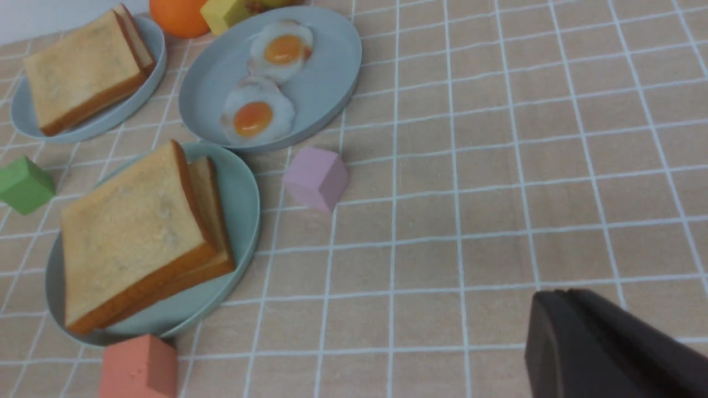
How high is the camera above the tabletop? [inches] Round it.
The camera is at 13 inches.
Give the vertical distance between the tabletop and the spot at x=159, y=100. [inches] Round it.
Its height is 0 inches.
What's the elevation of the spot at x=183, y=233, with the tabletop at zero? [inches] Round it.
Its height is 2 inches.
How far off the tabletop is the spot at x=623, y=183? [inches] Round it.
Its height is 0 inches.
